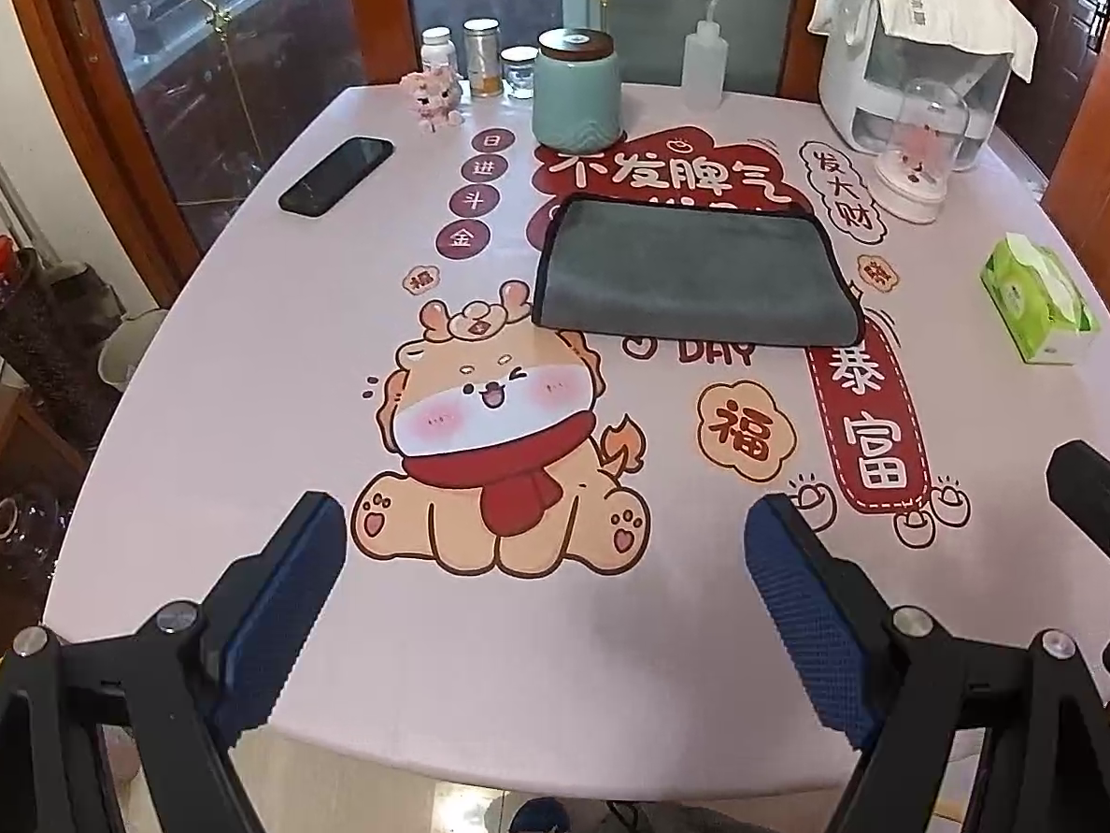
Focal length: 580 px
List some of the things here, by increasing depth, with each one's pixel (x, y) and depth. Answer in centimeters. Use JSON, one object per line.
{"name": "gray folded cloth", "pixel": [608, 266], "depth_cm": 52.2}
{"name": "teal canister", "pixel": [576, 100], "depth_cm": 62.2}
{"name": "black smartphone", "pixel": [342, 170], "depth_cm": 67.2}
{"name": "pink plush toy", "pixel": [434, 93], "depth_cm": 70.4}
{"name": "small glass jar", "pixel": [519, 62], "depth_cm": 75.4}

